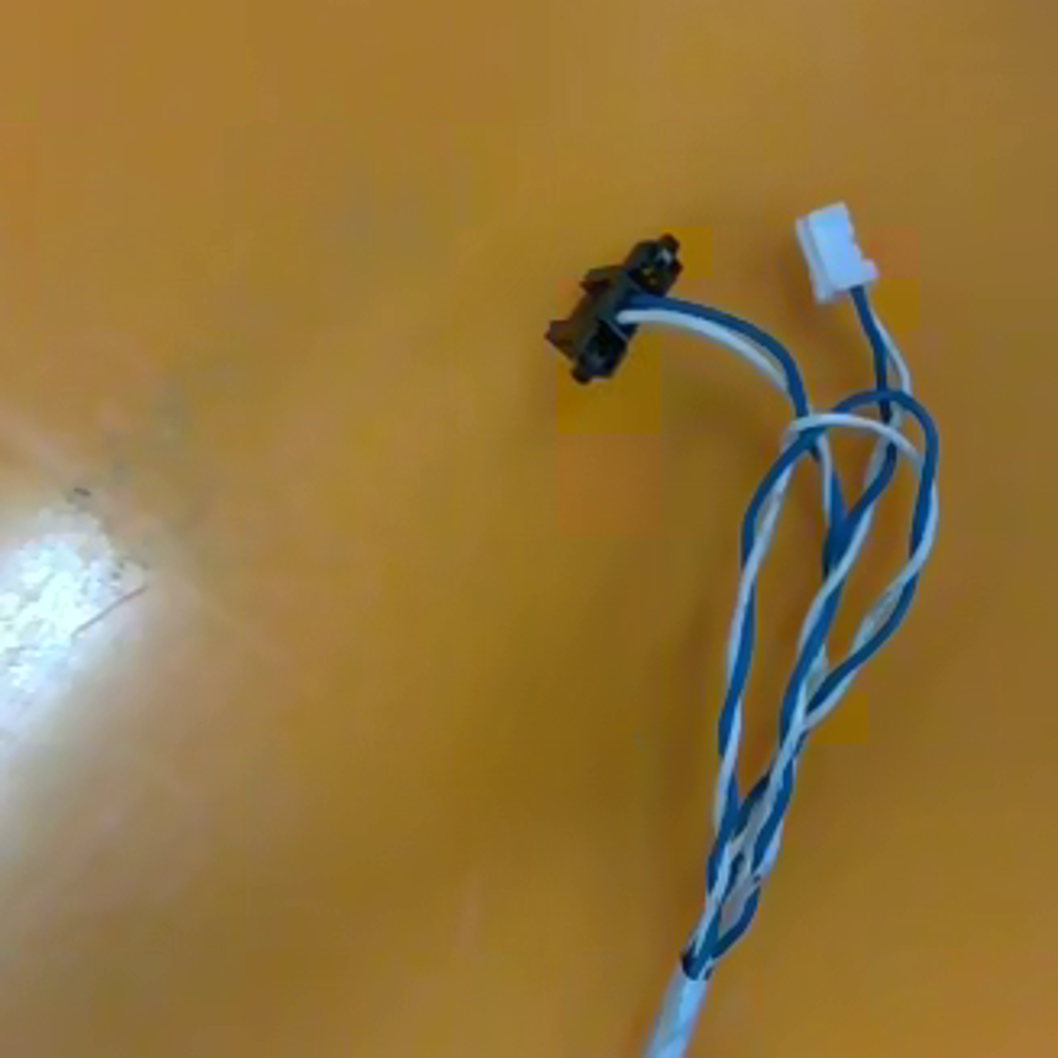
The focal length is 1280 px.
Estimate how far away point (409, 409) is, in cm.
12.6
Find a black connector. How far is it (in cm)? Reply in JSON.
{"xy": [593, 338], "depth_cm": 11.5}
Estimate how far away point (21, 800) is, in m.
0.136
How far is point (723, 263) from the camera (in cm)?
12.3
